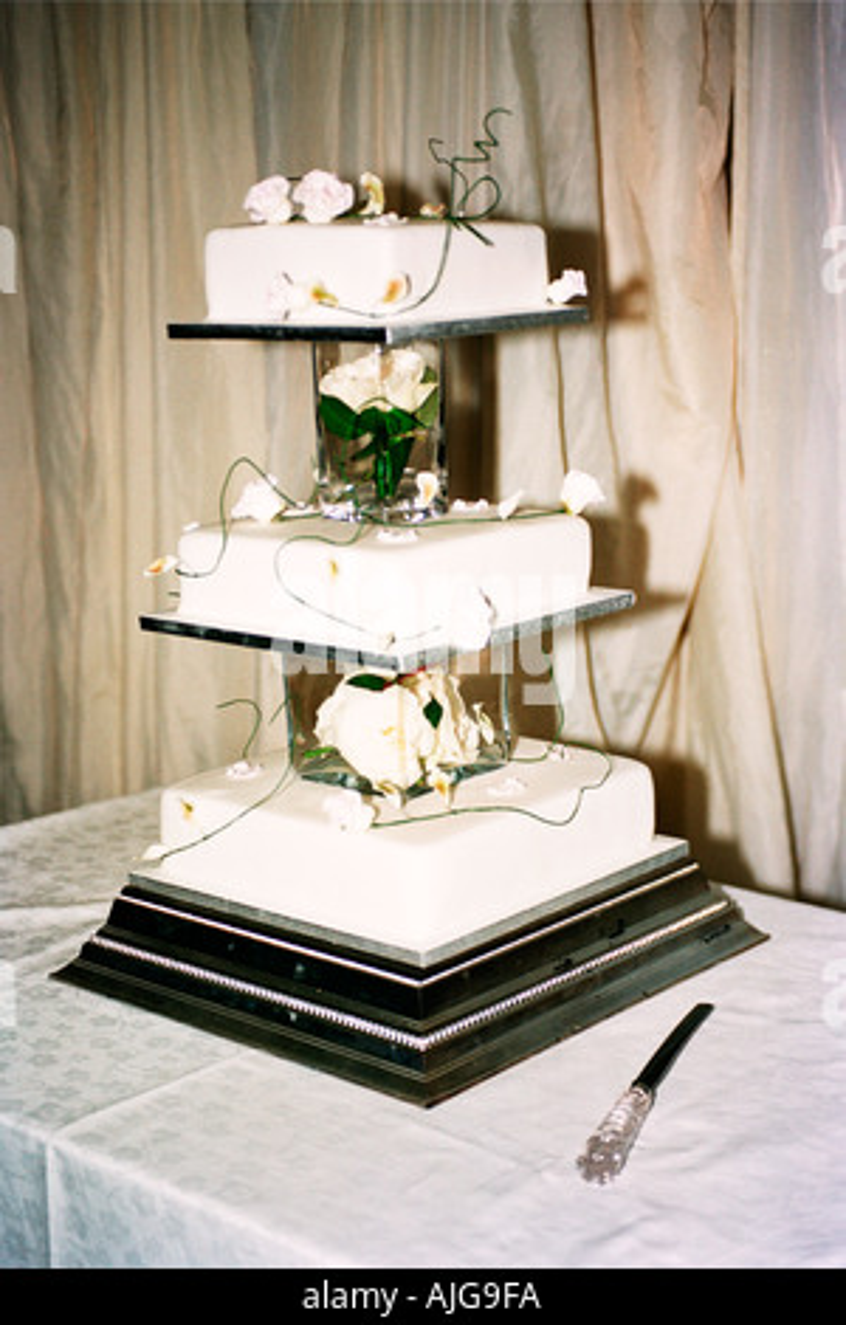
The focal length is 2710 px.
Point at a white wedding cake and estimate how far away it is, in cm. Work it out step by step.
Pixel: (396, 697)
Edge pixels: (370, 181), (421, 1103)
Apparent span = sqrt((421 - 370)^2 + (1103 - 181)^2) = 923 px
Physical span ≈ 76.5 cm
Depth = focal length * physical span / apparent span = 2710 * 76.5 / 923 = 224.6 cm
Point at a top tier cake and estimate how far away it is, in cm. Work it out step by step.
Pixel: (373, 272)
Edge pixels: (207, 274), (545, 269)
Apparent span = sqrt((545 - 207)^2 + (274 - 269)^2) = 338 px
Physical span ≈ 27.7 cm
Depth = focal length * physical span / apparent span = 2710 * 27.7 / 338 = 222.1 cm
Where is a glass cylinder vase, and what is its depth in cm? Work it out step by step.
Pixel: (379, 429)
Edge pixels: (376, 345), (384, 522)
Apparent span = sqrt((384 - 376)^2 + (522 - 345)^2) = 177 px
Physical span ≈ 14.9 cm
Depth = focal length * physical span / apparent span = 2710 * 14.9 / 177 = 228.1 cm
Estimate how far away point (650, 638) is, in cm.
285.0
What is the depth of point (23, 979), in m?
2.296
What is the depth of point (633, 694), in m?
2.880
